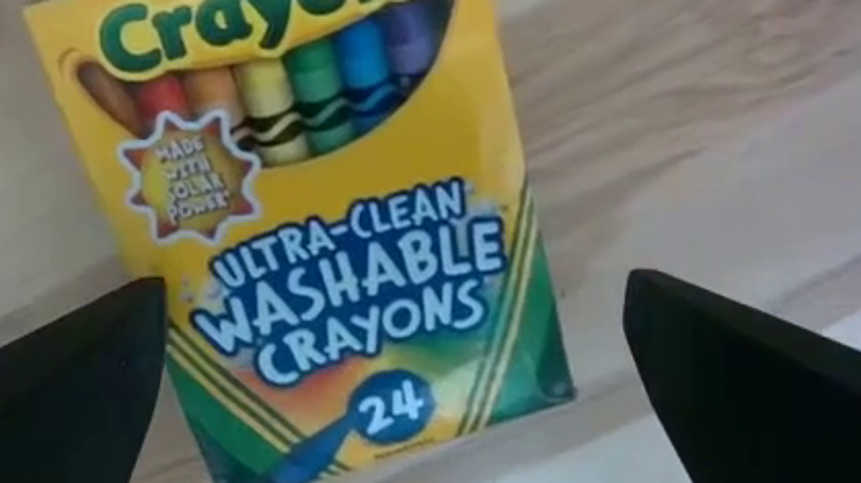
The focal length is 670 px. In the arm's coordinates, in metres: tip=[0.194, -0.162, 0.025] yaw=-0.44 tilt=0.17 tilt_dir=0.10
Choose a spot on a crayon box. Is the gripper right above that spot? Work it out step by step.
Crayon box: pixel (311, 181)
Going straight down, the gripper lands at: (388, 289)
Error right in the image: about -0.014 m
Error up in the image: about 0.020 m
Image right, in the arm's axes = (cos(yaw), sin(yaw)) = (cos(-0.44), sin(-0.44)) = (0.905, -0.426)
Image up, in the arm's axes = (-sin(yaw), cos(yaw)) = (0.426, 0.905)
Move = error right * image right + error up * image up = -0.014 * (0.905, -0.426) + 0.020 * (0.426, 0.905) = (-0.004, 0.024) m
Goal = tip + move = (0.194, -0.162) + (-0.004, 0.024) = (0.190, -0.138) m
Distance to move = sqrt((-0.004)^2 + 0.024^2) = 0.024 m
Lined up (within 0.02 m)? 0.024 >= 0.02, so no
